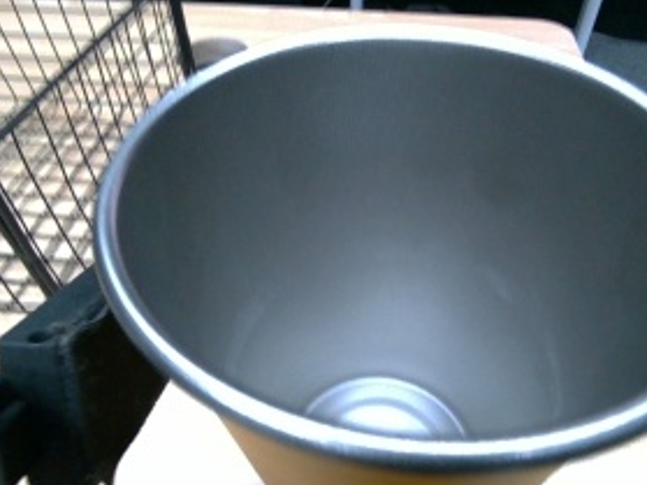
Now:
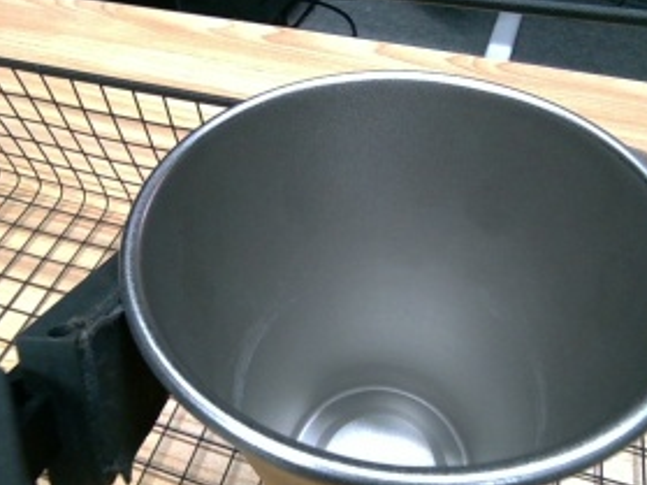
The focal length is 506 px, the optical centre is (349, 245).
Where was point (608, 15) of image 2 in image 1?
out of view
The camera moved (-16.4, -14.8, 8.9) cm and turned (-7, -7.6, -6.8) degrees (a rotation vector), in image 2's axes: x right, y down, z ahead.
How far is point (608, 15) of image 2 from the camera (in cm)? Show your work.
Same point in image 1: out of view, so can't triangulate
Estimated depth: about 11.4 cm
